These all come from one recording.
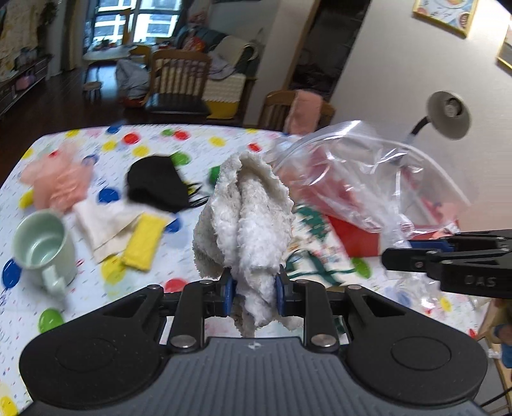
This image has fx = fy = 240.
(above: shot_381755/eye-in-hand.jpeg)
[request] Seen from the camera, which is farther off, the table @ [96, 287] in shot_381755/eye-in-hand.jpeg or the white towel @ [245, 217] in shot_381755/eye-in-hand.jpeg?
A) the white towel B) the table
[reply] B
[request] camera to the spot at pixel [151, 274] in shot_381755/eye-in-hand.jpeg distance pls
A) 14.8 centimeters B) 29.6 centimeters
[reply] B
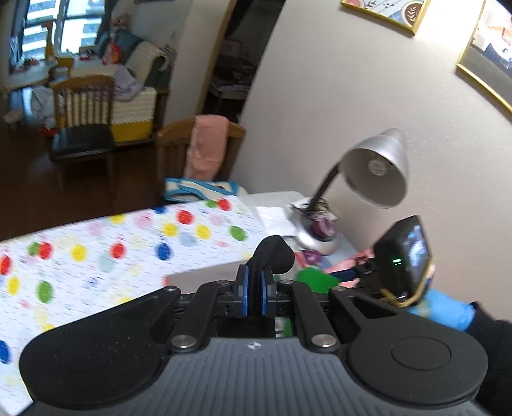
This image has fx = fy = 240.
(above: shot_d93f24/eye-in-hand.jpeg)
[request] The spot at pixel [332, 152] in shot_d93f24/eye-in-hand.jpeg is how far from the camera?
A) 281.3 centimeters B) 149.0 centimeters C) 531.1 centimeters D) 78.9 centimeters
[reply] D
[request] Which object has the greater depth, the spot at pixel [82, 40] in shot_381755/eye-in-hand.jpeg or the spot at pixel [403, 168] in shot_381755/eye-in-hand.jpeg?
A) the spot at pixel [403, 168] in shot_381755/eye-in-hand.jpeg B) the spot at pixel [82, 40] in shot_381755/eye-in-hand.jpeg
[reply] B
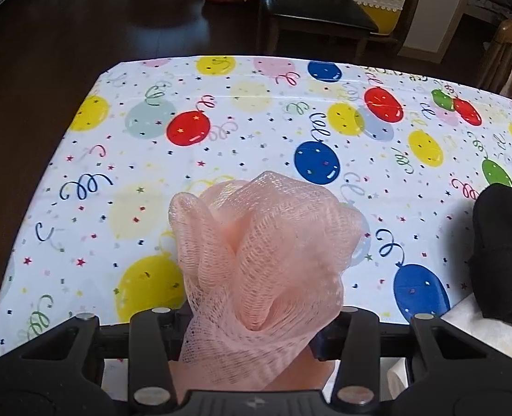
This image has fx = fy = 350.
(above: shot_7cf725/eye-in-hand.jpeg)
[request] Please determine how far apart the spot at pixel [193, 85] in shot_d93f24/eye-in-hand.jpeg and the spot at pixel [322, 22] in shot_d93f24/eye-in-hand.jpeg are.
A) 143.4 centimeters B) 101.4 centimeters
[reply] A
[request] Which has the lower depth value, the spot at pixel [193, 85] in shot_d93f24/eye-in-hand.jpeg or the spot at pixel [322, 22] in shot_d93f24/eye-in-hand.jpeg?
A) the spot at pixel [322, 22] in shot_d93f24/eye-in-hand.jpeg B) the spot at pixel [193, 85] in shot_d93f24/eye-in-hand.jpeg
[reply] A
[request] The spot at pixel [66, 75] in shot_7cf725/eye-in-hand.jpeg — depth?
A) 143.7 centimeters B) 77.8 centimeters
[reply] A
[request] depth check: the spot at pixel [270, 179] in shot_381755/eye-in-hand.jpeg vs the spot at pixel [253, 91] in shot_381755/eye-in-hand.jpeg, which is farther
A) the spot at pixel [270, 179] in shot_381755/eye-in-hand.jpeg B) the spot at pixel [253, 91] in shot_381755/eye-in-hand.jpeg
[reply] B
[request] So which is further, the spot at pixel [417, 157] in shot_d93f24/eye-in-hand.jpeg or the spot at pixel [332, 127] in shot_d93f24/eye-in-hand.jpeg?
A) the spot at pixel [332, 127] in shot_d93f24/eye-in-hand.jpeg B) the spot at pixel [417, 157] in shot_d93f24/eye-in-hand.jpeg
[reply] A
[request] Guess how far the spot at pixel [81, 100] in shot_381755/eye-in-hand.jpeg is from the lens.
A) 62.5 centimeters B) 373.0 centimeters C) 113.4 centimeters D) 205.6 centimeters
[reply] D
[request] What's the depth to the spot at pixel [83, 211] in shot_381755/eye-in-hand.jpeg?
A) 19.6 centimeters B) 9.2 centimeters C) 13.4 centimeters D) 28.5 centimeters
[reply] D
